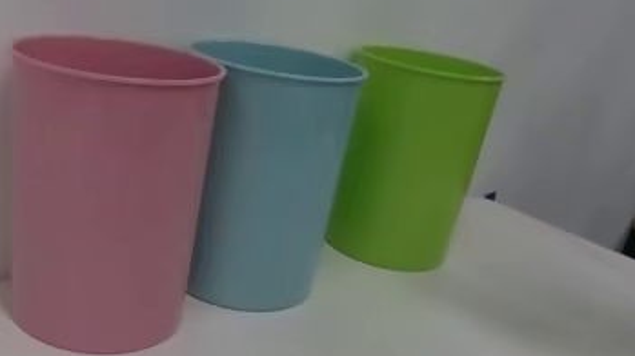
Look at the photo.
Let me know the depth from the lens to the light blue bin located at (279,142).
Somewhere near 22.5 in.
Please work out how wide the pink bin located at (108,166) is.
That'd be about 5.3 in.
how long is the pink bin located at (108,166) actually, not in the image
close to 10.0 in
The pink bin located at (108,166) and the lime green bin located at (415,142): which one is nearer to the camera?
The pink bin, by the look of it.
